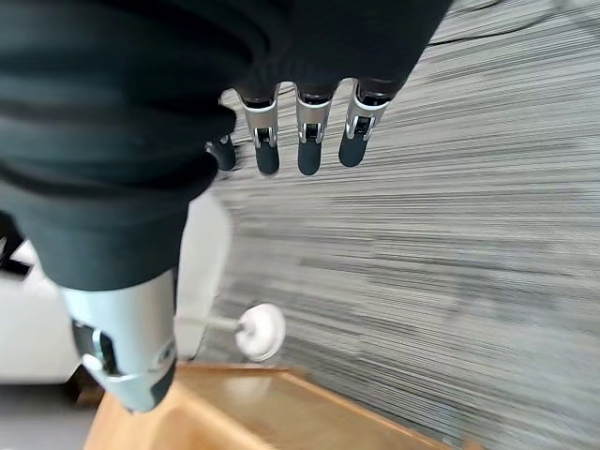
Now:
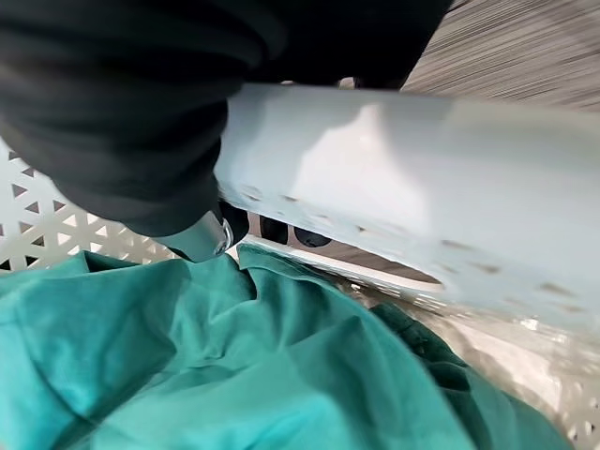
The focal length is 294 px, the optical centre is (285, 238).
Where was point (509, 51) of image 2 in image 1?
[584, 77]
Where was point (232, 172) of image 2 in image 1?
moved
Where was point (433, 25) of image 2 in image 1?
on the gripper
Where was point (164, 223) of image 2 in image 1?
on the gripper
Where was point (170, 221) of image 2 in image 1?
on the gripper
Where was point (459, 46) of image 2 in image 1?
[530, 61]
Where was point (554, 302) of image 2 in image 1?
out of view
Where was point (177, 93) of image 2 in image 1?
on the gripper
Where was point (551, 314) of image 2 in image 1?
out of view
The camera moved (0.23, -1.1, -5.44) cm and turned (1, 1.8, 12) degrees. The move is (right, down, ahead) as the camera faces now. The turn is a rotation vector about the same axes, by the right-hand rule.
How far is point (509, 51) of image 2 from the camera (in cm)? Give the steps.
Same point in image 1: (584, 77)
Lens distortion: too large to triangulate
Depth by eye ~ 66.6 cm
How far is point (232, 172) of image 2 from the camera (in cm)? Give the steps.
Same point in image 1: it moved, so can't triangulate
Depth by eye ~ 7.1 cm
